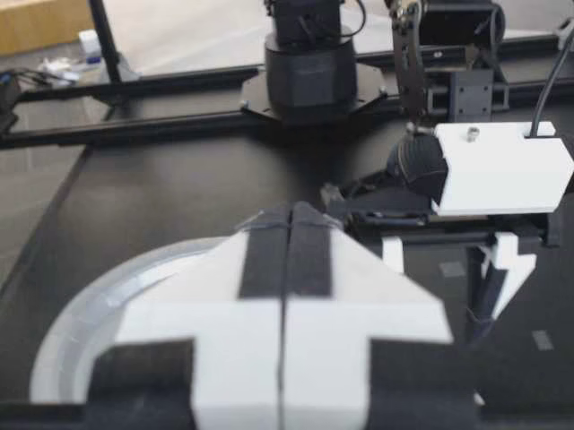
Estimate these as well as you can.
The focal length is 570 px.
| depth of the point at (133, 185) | 68.1 centimetres |
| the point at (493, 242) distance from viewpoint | 30.9 centimetres |
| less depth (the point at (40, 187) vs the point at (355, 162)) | The point at (355, 162) |
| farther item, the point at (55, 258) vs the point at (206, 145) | The point at (206, 145) |
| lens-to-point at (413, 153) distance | 29.2 centimetres |
